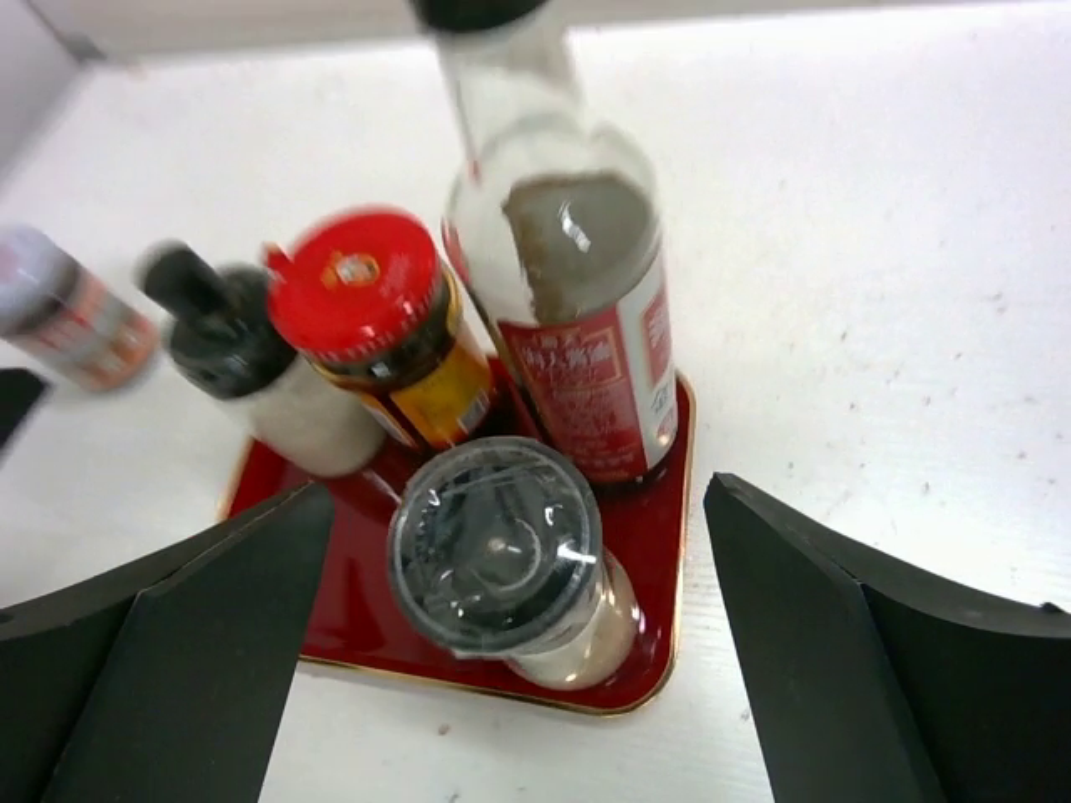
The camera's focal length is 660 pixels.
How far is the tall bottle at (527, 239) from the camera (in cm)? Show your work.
Physical size ~ 6.1 cm
Edge pixels: (447, 250), (658, 222)
Size in pixels = sqrt((658 - 447)**2 + (250 - 222)**2) = 213 px
Distance from the camera = focal length * physical size / size in pixels = 660 * 6.1 / 213 = 18.9 cm
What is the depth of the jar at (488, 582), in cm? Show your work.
Physical size ~ 5.8 cm
Edge pixels: (408, 616), (601, 535)
Size in pixels = sqrt((601 - 408)**2 + (616 - 535)**2) = 209 px
Distance from the camera = focal length * physical size / size in pixels = 660 * 5.8 / 209 = 18.3 cm
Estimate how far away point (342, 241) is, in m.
0.248
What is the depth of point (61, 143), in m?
0.591
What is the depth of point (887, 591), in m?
0.080
